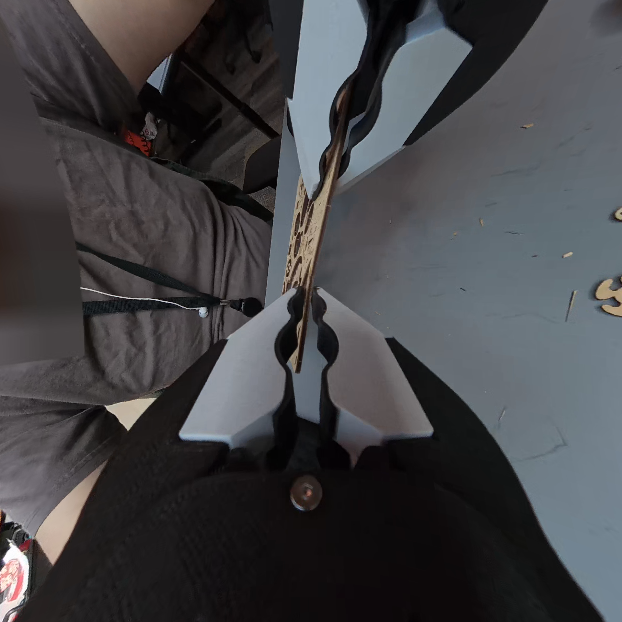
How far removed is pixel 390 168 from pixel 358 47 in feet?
0.50

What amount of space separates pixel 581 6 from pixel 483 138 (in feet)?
0.27

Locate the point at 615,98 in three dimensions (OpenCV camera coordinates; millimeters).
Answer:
(172, -120, 147)

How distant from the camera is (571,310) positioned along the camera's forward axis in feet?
0.48

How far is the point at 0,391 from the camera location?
0.26 m

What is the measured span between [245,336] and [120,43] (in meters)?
0.37

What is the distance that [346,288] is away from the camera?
0.25 m

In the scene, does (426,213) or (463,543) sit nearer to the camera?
(463,543)

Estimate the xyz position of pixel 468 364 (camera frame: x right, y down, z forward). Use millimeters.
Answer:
(106, 36, 174)

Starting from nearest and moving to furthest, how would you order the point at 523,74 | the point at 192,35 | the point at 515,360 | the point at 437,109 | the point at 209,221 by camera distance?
the point at 437,109
the point at 515,360
the point at 523,74
the point at 209,221
the point at 192,35

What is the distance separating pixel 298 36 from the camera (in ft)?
0.33

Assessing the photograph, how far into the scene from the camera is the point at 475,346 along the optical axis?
0.17 m

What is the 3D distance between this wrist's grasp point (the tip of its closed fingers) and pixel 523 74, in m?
0.21

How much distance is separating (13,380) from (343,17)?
15.39 inches

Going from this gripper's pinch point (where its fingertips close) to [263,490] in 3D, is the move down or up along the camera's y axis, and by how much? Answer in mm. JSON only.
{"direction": "down", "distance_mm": 48}

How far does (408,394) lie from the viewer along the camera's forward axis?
0.245 feet

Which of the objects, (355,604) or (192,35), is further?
(192,35)

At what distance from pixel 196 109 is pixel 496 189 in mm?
2854

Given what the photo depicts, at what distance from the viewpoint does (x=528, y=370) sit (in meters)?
0.15

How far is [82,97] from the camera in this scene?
0.29 metres

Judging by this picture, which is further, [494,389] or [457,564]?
[494,389]

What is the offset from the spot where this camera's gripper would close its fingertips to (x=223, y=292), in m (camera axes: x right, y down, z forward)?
(-0.135, -0.016, 0.255)

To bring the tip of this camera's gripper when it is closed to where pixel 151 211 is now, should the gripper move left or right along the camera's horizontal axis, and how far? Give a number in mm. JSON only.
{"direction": "left", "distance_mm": 211}

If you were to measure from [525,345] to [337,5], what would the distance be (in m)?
0.19

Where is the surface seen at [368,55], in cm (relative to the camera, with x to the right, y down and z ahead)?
(2.9, -12.6, 12.9)

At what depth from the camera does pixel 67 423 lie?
0.29m

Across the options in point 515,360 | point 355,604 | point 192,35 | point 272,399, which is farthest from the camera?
point 192,35
